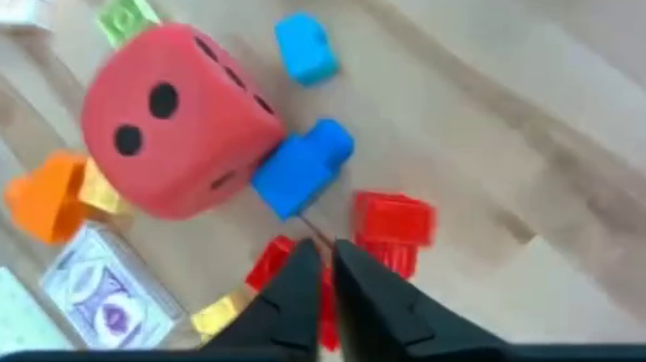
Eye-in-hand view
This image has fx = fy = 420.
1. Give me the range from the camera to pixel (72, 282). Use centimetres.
28.7 cm
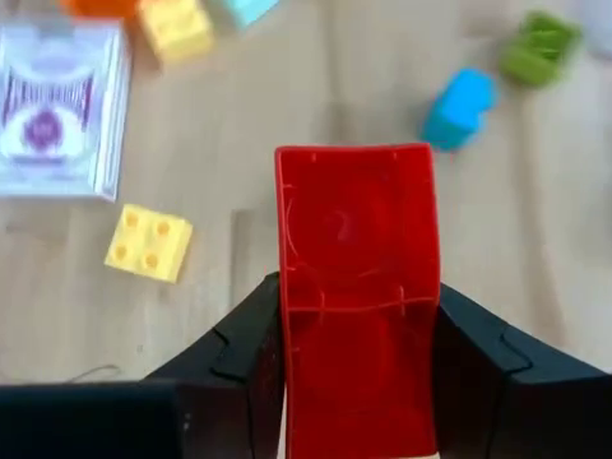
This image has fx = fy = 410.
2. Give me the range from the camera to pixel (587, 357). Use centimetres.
22.0 cm
